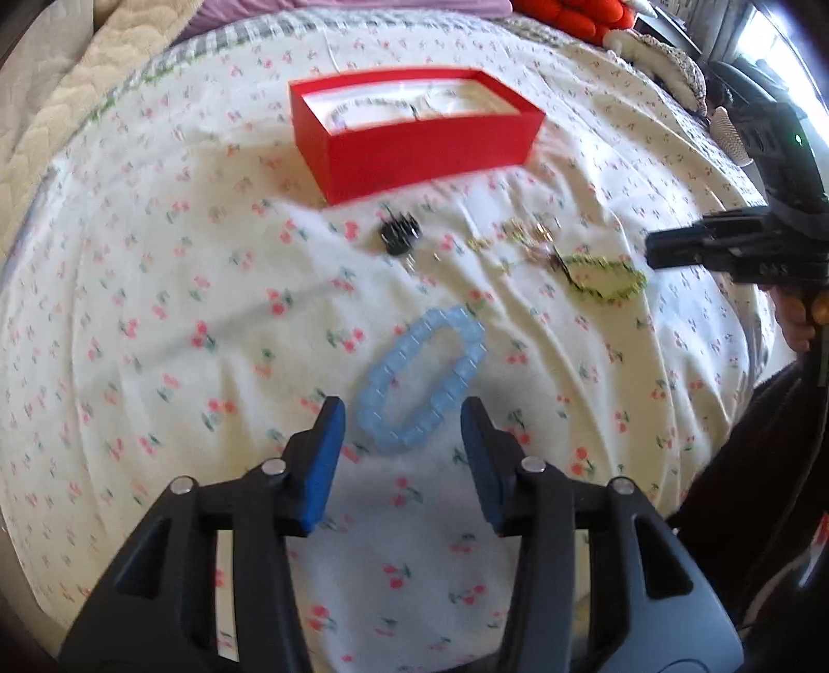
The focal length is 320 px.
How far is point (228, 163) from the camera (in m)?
0.191
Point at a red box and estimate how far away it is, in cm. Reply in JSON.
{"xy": [352, 162], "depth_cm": 16.7}
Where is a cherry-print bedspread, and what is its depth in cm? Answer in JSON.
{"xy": [188, 300], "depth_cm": 15.3}
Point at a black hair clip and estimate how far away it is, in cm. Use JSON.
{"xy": [398, 230], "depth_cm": 17.9}
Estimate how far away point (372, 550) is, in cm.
11.5
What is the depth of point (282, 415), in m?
0.136
